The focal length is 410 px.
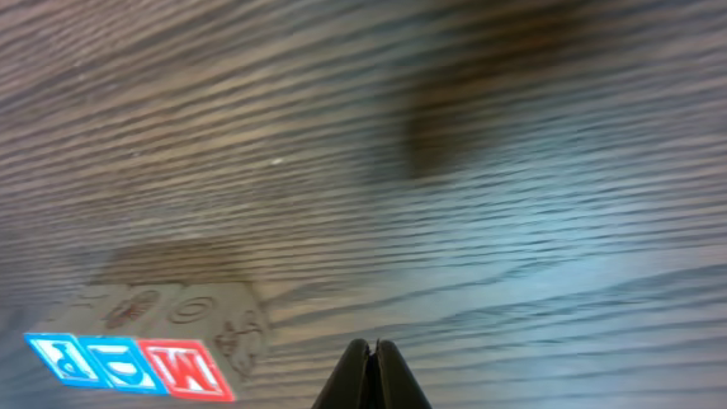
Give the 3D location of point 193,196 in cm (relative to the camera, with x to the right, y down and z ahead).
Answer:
(-5.9, -0.3, 14.3)

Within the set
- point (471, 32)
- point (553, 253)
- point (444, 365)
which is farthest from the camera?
point (444, 365)

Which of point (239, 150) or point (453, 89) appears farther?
point (239, 150)

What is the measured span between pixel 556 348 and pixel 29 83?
7.70 inches

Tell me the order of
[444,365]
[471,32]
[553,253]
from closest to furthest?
[471,32] → [553,253] → [444,365]

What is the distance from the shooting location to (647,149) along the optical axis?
3.77 inches

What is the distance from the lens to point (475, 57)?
97mm

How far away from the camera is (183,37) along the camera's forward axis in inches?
4.55

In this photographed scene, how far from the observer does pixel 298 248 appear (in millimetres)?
142

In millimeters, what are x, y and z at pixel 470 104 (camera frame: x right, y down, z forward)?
(27, -25, 103)

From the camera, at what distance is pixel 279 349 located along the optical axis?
17.2 centimetres

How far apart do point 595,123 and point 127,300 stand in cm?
17.7

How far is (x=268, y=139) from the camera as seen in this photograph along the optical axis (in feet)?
0.407

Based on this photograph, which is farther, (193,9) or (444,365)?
(444,365)

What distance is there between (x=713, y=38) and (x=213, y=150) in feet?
0.425

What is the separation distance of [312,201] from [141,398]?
0.597 feet

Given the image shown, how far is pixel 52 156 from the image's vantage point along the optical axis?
15.4cm

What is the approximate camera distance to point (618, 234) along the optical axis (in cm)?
10.8

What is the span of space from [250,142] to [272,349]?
0.093 m

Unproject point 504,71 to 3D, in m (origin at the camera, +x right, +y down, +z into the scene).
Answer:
(0.033, -0.031, 0.097)

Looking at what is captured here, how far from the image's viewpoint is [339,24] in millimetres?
102

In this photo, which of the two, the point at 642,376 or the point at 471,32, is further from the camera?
the point at 642,376

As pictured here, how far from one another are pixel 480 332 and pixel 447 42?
0.303 feet
